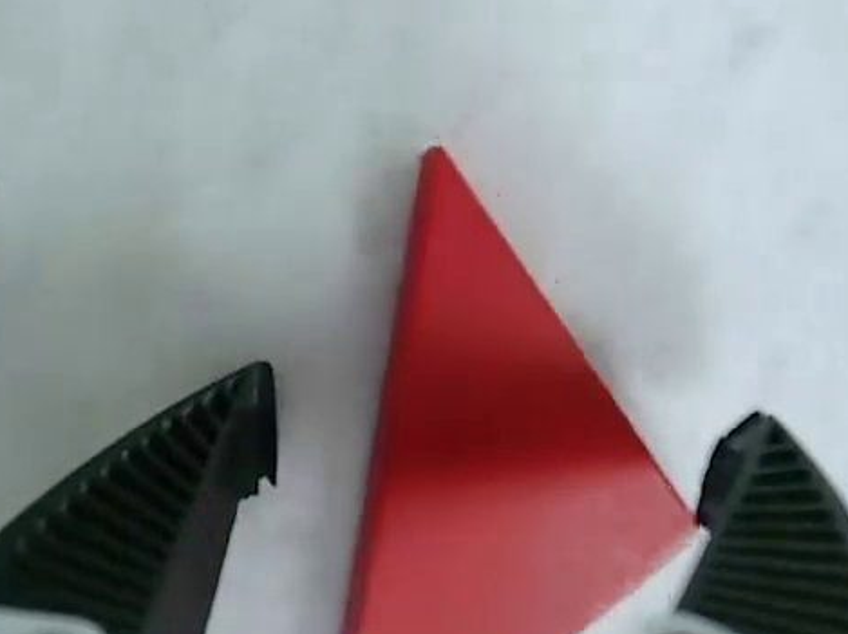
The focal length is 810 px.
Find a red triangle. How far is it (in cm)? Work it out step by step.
Pixel: (485, 515)
Edge pixels: (381, 417), (654, 461)
Size in pixels = √((654 − 381)² + (461 − 417)²) = 277 px
True size ≈ 5.0 cm
Distance = focal length × true size ÷ size in pixels = 810 × 5.0 ÷ 277 = 14.6 cm
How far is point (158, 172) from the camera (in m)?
0.133
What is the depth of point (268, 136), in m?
0.135
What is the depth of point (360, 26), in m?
0.135
